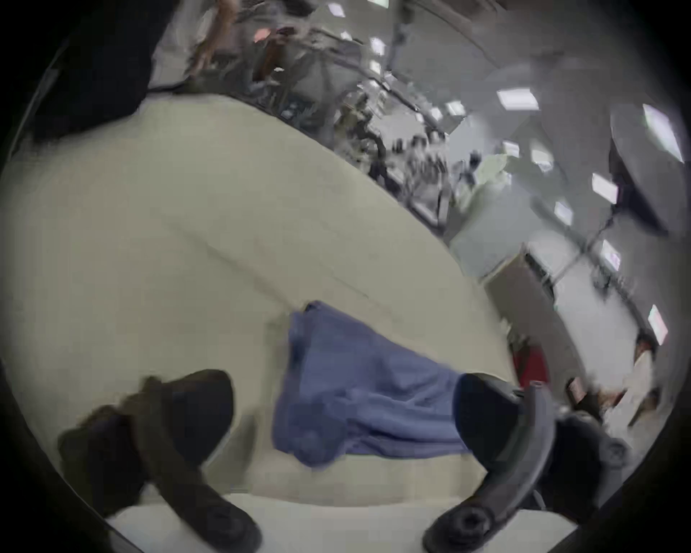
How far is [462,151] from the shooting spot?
4.122 meters

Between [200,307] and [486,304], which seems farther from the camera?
[486,304]

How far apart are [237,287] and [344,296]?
12.8 cm

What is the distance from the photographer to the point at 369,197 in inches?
23.40

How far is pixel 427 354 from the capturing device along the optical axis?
11.48 inches

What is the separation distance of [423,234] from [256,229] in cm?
67.2

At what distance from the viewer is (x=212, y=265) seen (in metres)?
0.158

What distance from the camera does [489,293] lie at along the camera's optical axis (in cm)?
114.3

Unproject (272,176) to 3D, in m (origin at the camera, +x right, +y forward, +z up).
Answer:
(-0.132, 0.324, 0.181)

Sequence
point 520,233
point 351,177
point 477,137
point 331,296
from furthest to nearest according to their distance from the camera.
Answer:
1. point 477,137
2. point 520,233
3. point 351,177
4. point 331,296

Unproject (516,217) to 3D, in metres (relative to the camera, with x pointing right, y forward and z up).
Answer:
(2.772, 2.473, 0.974)

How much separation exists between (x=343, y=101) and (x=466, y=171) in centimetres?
239.9

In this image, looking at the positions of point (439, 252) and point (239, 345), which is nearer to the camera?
point (239, 345)

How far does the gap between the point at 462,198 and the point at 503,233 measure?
921 millimetres

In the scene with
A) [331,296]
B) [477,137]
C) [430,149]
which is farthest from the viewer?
[477,137]

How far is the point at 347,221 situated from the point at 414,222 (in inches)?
19.22

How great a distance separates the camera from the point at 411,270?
0.451m

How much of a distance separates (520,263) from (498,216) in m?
2.219

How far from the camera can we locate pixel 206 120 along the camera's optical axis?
31.8cm

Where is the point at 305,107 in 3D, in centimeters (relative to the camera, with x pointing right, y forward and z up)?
(-22.1, 86.1, 93.4)

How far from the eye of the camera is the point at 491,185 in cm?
273.4

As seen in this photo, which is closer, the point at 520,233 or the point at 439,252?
the point at 439,252

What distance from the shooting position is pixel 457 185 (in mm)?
2495
